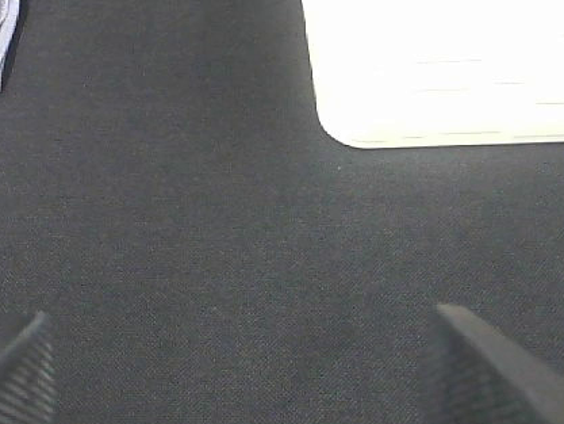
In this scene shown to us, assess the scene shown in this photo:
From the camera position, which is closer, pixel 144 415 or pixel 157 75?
pixel 144 415

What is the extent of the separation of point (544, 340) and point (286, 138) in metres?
0.207

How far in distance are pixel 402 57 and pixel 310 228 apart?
4.68 inches

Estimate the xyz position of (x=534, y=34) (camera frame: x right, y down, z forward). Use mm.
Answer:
(141, -99, 388)

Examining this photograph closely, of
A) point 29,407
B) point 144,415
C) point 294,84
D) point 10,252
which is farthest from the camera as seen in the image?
point 294,84

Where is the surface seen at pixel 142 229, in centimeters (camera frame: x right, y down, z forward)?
(-8.9, 1.1, 42.9)

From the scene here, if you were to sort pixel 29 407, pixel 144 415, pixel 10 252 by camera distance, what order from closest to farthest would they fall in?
pixel 29 407 < pixel 144 415 < pixel 10 252

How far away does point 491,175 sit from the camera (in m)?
0.467

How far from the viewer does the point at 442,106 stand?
1.446 ft

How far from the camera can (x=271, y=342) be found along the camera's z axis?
387mm

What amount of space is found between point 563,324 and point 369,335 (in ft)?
0.361

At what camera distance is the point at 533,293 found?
16.32 inches

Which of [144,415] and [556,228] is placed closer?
[144,415]

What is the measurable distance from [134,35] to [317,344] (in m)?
0.301

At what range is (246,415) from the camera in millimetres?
362

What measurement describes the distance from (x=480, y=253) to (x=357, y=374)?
0.114m

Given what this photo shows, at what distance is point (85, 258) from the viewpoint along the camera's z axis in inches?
16.32

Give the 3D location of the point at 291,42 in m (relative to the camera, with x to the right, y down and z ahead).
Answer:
(0.008, -0.137, 0.543)

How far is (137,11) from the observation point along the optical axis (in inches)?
22.07

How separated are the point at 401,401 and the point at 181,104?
258 millimetres

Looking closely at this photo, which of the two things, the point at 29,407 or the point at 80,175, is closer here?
the point at 29,407

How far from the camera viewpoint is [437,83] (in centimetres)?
42.1

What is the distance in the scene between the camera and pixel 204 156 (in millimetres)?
468
